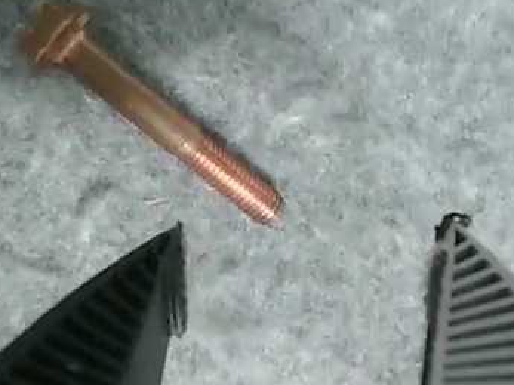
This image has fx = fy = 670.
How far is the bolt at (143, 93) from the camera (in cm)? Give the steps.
True size ≈ 7.6 cm
Opposite edges: (32, 15), (277, 189)
Size in pixels = √((277 - 32)² + (189 - 15)²) = 301 px
Depth = focal length · true size / size in pixels = 670 · 7.6 / 301 = 16.9 cm
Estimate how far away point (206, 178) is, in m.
0.17
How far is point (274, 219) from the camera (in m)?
0.18
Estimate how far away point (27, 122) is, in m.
0.17
